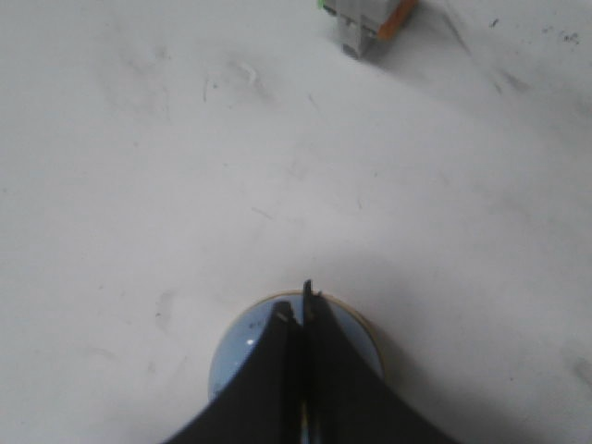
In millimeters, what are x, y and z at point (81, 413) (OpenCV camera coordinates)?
(-82, 78, 179)

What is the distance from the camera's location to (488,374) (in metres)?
0.17

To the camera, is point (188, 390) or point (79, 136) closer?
point (188, 390)

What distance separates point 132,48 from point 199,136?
0.06 meters

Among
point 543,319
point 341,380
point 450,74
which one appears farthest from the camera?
point 450,74

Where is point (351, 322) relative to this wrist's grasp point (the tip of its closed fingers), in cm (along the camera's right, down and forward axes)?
(1.6, 0.5, 3.5)

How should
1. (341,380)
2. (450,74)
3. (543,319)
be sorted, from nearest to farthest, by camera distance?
1. (341,380)
2. (543,319)
3. (450,74)

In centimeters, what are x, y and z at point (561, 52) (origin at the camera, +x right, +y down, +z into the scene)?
(11.2, -6.7, 19.3)

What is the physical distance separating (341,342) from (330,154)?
0.12m

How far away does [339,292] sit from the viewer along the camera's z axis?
18.0cm

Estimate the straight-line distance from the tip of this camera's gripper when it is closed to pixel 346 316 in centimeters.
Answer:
3.9

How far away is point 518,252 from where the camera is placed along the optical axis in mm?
177

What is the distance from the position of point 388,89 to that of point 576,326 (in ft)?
0.39

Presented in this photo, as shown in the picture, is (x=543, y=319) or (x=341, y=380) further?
(x=543, y=319)

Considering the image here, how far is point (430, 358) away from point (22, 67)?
221mm

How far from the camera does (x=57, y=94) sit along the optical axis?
211 millimetres

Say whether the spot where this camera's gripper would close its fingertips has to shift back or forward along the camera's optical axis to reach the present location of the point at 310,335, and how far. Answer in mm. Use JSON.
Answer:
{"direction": "back", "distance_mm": 24}

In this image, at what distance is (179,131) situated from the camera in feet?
0.66

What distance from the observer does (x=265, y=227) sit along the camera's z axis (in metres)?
0.19

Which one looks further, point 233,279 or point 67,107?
point 67,107

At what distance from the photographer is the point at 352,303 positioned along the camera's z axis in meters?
0.18

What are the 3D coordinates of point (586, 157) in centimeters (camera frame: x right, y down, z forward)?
(11.7, -2.1, 18.2)

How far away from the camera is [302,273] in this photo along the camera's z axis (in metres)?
0.18

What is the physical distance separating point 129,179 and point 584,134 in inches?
7.44

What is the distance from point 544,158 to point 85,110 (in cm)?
19.7

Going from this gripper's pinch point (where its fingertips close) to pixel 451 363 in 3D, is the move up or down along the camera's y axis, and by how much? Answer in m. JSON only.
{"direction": "down", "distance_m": 0.025}

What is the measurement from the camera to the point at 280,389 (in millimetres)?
74
